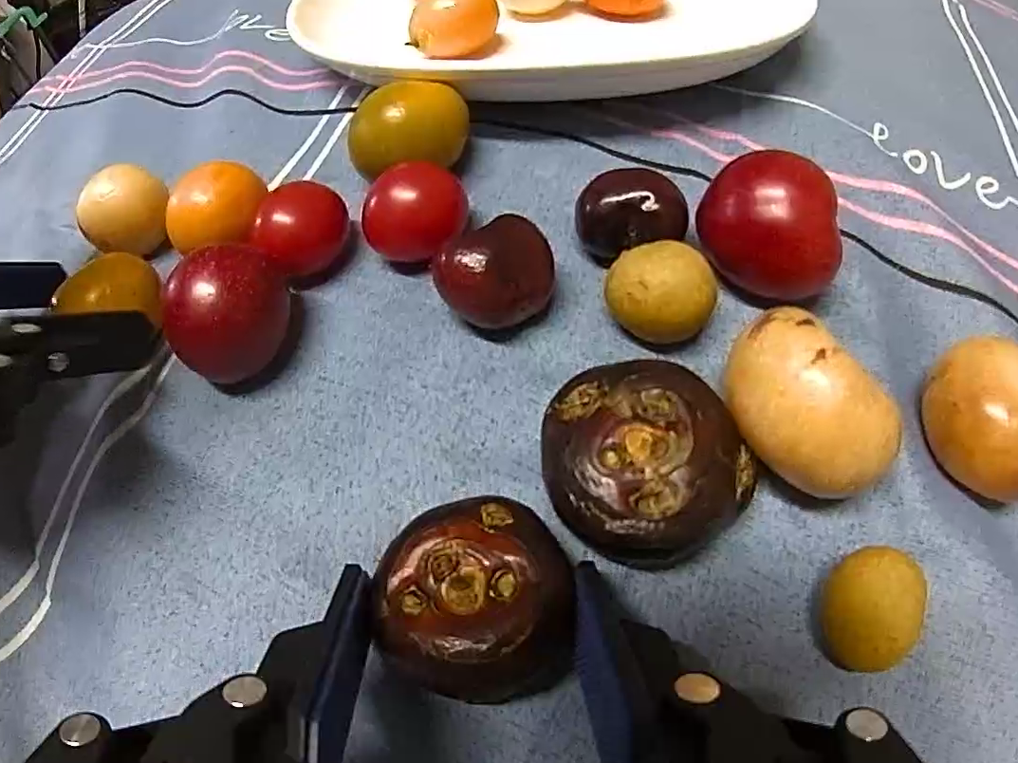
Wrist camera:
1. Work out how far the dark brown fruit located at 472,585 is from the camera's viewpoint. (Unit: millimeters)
106 mm.
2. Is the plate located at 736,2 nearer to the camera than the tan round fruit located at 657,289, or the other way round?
The tan round fruit.
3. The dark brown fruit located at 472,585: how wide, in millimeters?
38 mm.
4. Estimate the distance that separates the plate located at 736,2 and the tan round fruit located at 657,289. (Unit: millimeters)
207 mm.
